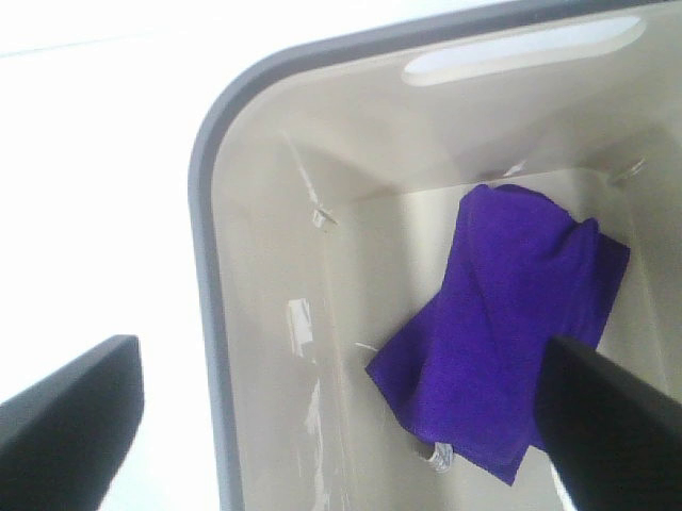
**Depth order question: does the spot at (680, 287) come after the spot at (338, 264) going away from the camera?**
no

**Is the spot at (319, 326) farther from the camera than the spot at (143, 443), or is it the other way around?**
the spot at (143, 443)

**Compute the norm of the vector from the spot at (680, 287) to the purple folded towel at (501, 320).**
0.102 metres

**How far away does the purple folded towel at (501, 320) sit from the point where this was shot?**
0.327 metres

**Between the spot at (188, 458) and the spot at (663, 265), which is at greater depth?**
the spot at (188, 458)

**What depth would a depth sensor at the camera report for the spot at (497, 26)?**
0.182 metres

